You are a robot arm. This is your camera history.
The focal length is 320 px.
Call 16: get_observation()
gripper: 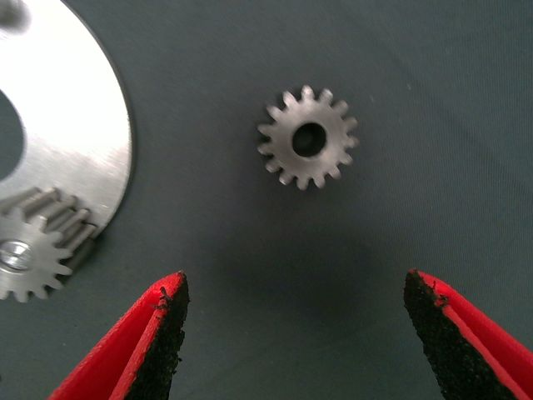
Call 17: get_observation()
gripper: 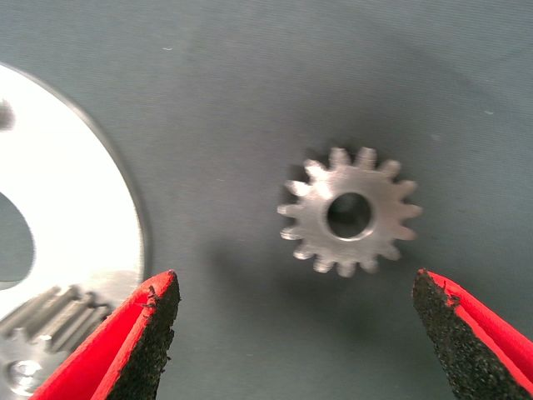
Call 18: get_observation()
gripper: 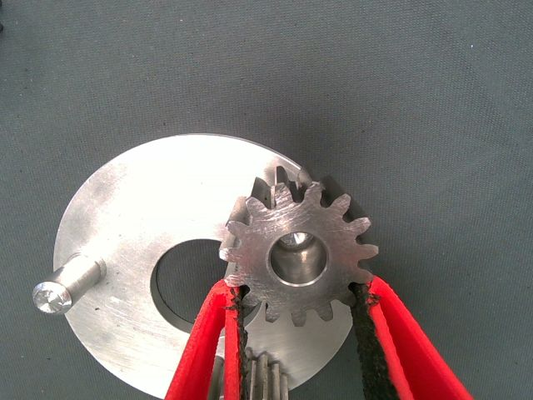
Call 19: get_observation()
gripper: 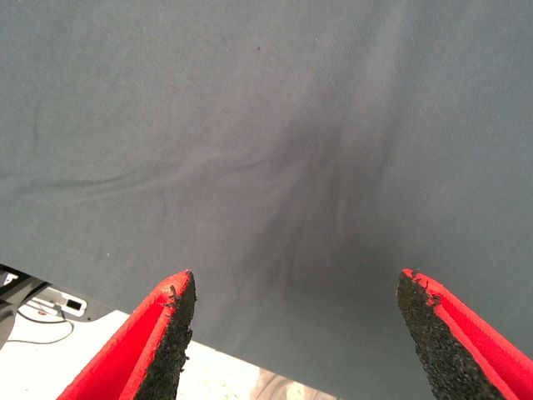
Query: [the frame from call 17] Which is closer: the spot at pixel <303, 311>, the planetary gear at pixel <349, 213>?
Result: the planetary gear at pixel <349, 213>
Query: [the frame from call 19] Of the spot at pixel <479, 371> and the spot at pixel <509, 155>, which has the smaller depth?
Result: the spot at pixel <479, 371>
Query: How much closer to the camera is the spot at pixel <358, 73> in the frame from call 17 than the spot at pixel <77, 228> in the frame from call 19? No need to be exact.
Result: 9 cm
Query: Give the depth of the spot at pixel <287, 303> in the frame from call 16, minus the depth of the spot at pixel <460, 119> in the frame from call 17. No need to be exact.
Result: 7 cm
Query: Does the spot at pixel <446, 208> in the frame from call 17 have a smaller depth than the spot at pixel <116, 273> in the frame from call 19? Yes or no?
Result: yes
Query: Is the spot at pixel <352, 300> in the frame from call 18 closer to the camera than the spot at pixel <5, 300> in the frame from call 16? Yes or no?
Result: yes
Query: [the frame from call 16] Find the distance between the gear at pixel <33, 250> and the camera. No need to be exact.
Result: roughly 12 cm
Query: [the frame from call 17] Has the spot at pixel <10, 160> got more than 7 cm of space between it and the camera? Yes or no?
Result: yes
